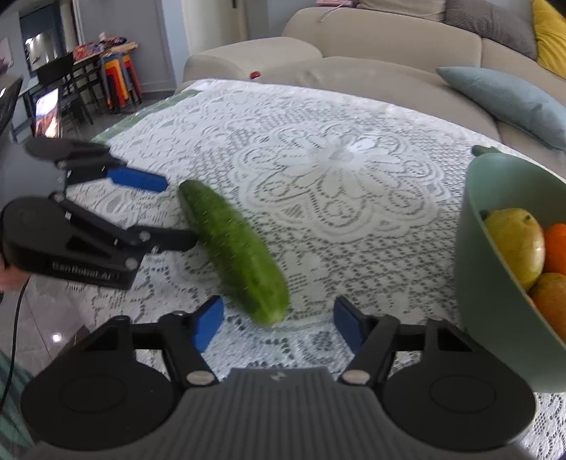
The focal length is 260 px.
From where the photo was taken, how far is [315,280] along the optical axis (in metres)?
0.188

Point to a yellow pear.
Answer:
[516, 241]

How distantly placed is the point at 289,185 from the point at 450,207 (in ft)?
0.563

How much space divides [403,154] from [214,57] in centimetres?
76.9

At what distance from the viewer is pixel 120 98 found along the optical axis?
6.569 feet

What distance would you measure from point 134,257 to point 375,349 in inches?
5.05

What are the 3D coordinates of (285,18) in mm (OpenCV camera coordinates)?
(39, -1333, 1200)

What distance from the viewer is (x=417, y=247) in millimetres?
200

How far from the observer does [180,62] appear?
1.876 m

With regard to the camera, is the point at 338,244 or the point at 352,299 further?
the point at 338,244

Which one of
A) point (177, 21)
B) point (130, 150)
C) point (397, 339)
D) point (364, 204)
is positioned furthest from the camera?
point (177, 21)

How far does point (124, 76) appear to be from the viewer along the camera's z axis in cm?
189.9

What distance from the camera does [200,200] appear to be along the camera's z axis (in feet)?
0.654

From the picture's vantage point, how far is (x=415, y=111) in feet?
1.431

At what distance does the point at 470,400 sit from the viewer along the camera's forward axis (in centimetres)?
4.0

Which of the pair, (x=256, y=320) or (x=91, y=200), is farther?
(x=91, y=200)

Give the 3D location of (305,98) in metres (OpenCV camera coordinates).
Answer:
(0.053, -0.277, 0.475)

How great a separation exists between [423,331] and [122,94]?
2874 millimetres

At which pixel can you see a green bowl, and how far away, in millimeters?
[487, 301], 99 millimeters

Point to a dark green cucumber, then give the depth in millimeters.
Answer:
(234, 248), 152 millimeters
